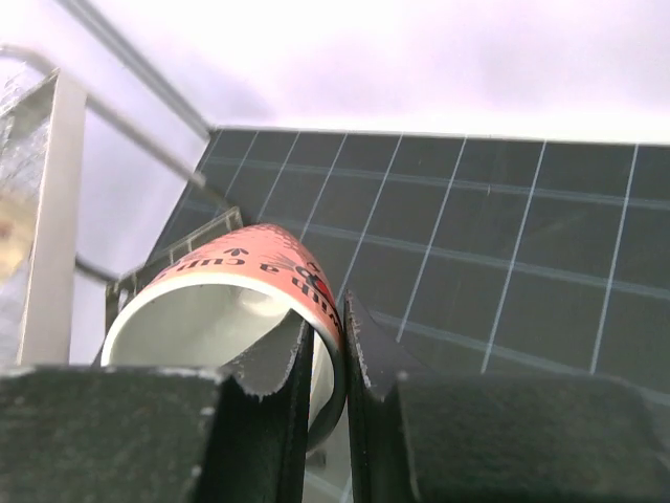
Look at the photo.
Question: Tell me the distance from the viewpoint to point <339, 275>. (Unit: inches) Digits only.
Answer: 23.9

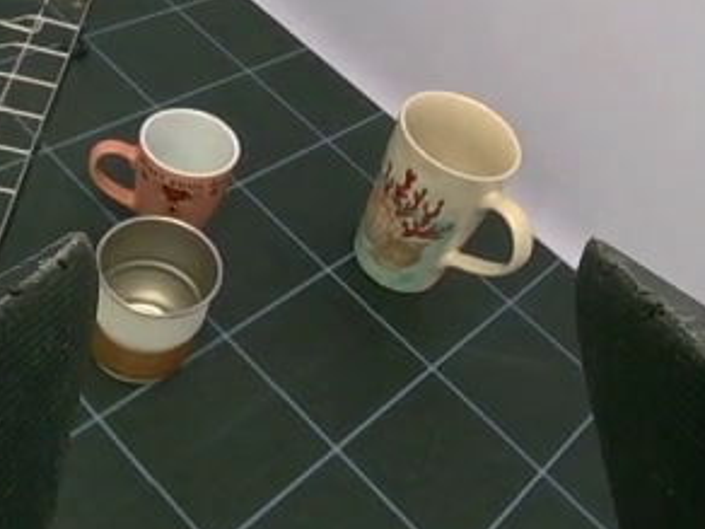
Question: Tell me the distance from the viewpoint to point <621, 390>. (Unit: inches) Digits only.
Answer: 5.0

